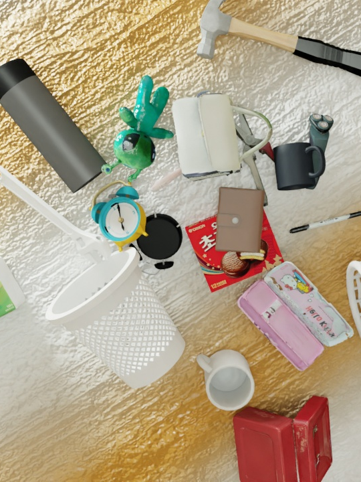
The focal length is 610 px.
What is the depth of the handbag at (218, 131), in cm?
111.3
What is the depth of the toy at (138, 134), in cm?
111.5
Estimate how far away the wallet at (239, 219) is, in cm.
115.0
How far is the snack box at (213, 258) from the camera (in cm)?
118.3
